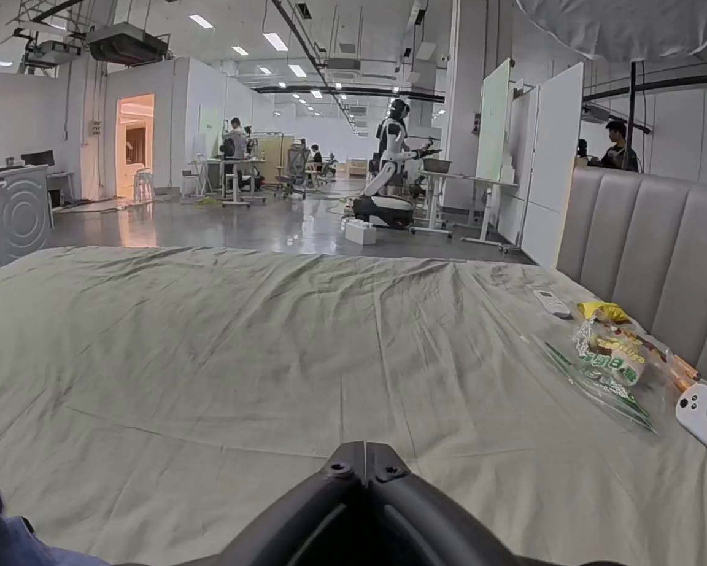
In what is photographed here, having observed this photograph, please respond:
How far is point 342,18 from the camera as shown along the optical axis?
6.246 m

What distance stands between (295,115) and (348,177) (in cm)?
187.5

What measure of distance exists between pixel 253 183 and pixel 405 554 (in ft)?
21.490

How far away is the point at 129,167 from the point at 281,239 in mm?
5442

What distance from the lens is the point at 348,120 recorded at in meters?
6.785

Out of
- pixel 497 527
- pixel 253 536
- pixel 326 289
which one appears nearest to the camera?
pixel 253 536

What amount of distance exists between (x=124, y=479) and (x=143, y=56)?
8147mm

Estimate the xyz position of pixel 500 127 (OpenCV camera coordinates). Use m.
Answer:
(1.672, -1.811, 3.539)

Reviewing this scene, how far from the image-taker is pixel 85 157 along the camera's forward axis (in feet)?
18.265

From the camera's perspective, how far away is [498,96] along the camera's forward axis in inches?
140.86

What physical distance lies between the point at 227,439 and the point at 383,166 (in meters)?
4.006

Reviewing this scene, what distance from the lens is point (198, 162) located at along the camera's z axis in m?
6.305

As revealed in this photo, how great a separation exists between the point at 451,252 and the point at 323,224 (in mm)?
1686

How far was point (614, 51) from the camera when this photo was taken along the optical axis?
2.540ft

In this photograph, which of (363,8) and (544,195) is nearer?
(544,195)

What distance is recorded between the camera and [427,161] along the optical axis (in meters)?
3.920

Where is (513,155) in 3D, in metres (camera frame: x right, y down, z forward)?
(1.833, -1.500, 3.595)

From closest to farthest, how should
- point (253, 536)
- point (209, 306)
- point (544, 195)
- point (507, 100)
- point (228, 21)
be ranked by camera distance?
1. point (253, 536)
2. point (209, 306)
3. point (544, 195)
4. point (507, 100)
5. point (228, 21)

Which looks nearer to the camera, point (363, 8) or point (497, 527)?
point (497, 527)

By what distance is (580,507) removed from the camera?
24.4 cm

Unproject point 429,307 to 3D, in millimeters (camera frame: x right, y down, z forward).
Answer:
(156, 50, 698)

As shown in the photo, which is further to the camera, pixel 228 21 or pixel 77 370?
pixel 228 21

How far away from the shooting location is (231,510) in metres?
0.249
